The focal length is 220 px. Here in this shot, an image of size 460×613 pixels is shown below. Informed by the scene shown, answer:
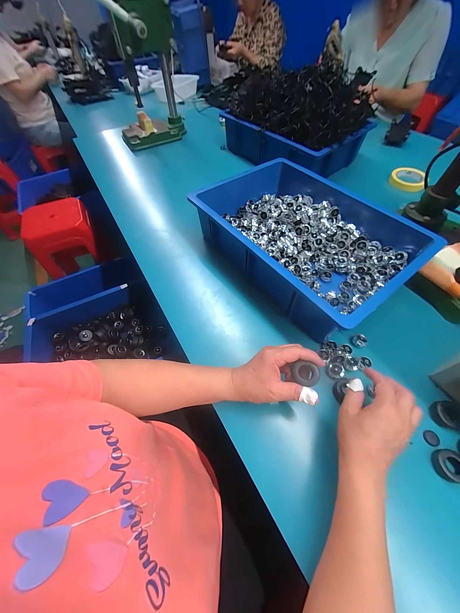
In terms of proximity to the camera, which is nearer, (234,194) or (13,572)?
(13,572)

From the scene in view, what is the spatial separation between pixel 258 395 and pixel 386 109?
66.07 inches

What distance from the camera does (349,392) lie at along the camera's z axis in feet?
1.037

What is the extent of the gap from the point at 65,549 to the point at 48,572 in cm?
1.3

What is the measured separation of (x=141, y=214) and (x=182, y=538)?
189.3 centimetres

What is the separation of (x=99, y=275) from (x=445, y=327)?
1.485m

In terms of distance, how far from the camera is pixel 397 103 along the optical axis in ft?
3.740

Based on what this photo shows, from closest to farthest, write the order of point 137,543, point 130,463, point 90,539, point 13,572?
point 13,572
point 90,539
point 137,543
point 130,463

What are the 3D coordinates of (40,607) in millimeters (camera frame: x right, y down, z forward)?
(-105, 166, 120)

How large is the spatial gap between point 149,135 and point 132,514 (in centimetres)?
133.3

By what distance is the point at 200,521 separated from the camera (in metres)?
0.287

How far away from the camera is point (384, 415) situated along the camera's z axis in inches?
10.45

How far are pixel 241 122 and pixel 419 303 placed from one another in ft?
2.772

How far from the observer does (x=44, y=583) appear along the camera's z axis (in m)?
0.127

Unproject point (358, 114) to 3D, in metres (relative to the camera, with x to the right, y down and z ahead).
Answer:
(0.410, -0.612, 0.696)

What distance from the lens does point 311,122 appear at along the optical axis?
65.1 centimetres

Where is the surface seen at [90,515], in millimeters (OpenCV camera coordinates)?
(-107, 159, 167)

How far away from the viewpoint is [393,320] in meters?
0.507

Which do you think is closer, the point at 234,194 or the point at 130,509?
the point at 130,509

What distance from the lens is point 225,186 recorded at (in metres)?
0.568

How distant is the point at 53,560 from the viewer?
13.7cm

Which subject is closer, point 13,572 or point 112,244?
point 13,572

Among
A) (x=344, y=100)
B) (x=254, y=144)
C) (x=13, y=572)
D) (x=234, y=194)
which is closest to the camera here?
(x=13, y=572)
